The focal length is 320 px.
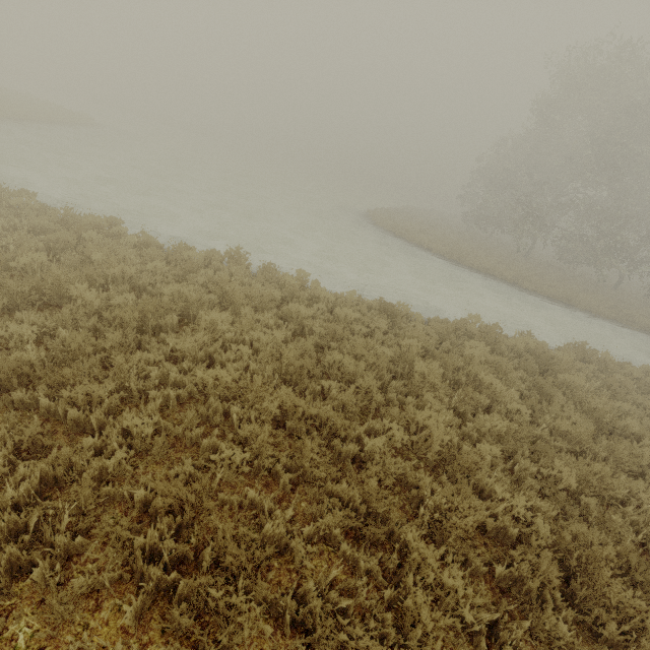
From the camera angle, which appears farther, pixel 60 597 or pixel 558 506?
pixel 558 506

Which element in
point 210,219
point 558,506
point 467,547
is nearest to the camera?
point 467,547

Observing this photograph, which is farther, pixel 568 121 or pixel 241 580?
pixel 568 121

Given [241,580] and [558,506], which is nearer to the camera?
[241,580]

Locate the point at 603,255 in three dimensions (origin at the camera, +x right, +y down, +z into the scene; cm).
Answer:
(2075, -518, 2419)

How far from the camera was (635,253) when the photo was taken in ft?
85.6

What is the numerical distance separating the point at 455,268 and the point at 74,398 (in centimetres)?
2028

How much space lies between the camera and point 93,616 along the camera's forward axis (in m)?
2.84

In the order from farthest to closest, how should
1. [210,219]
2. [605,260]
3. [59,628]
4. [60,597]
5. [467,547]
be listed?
1. [605,260]
2. [210,219]
3. [467,547]
4. [60,597]
5. [59,628]

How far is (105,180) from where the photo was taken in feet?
54.0

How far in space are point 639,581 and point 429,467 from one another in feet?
8.92

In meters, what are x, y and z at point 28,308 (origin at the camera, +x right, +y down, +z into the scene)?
(-5.34, -0.30, 5.86)

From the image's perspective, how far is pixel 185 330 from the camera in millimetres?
6191

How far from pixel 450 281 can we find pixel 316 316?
11514 mm

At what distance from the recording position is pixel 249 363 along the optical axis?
6.04 m

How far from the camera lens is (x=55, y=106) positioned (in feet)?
103

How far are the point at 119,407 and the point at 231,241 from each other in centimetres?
1013

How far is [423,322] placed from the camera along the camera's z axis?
1034cm

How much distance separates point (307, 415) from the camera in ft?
18.3

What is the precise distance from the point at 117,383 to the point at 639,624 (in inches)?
284

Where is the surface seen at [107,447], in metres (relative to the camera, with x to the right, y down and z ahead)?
(-2.70, 1.52, 4.03)

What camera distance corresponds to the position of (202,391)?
5.48 meters
